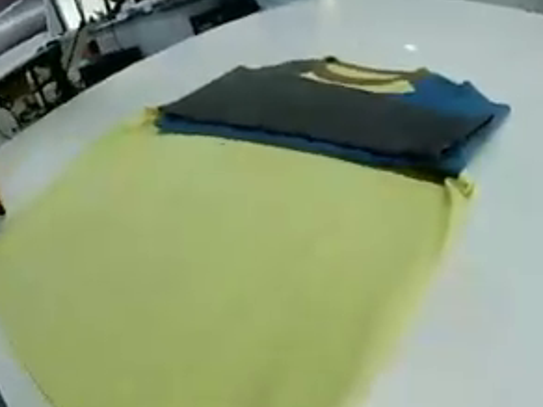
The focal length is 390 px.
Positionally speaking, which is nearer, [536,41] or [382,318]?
[382,318]

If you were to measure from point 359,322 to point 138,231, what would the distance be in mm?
161

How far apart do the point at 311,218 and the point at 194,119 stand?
0.676ft

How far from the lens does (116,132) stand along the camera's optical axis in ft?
1.413

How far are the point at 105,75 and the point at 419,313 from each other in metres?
2.882

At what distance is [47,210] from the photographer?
1.051 ft

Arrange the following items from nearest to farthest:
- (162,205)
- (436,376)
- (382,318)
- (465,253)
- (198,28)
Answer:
(436,376), (382,318), (465,253), (162,205), (198,28)

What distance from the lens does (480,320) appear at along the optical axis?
0.499 feet

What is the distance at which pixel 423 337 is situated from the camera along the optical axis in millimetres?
152

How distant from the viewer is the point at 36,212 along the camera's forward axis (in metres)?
0.325

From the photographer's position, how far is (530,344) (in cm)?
13.6

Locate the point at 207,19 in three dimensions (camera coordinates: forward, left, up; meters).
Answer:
(2.211, 0.366, 1.146)

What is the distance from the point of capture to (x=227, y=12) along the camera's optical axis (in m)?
2.267

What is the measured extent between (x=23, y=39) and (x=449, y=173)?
0.900 metres

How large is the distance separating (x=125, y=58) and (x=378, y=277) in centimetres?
275.9

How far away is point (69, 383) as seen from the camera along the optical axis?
16.4 cm

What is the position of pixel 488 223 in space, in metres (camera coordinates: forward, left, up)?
(0.199, -0.122, -0.006)

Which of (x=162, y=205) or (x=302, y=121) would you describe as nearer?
(x=162, y=205)

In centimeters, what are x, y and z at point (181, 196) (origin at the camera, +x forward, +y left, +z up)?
(27.9, 6.4, 0.6)

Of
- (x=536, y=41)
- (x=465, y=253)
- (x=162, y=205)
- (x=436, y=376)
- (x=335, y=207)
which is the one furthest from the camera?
(x=536, y=41)

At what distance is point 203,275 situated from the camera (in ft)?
0.682

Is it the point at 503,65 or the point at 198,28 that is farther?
the point at 198,28

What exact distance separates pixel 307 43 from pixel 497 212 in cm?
46.1
